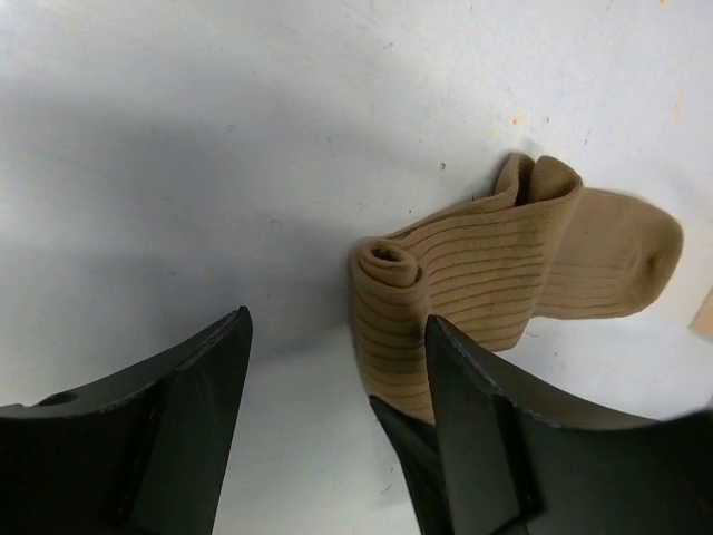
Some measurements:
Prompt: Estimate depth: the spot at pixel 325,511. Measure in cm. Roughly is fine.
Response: 22

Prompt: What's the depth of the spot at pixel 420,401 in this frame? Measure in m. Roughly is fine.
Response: 0.18

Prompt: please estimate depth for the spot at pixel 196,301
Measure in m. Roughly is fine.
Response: 0.15

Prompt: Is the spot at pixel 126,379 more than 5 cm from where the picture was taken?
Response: yes

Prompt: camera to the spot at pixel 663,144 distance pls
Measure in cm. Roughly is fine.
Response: 26

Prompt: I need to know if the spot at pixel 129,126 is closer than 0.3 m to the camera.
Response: yes

